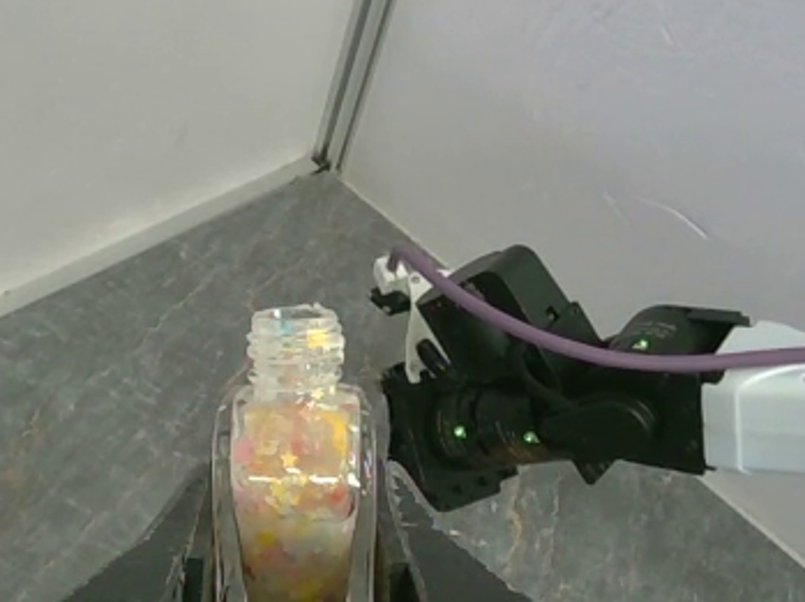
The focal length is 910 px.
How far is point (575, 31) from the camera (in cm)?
76.3
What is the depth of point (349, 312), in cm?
84.6
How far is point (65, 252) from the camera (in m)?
0.802
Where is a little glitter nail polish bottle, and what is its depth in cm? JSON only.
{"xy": [291, 437], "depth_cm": 11.4}
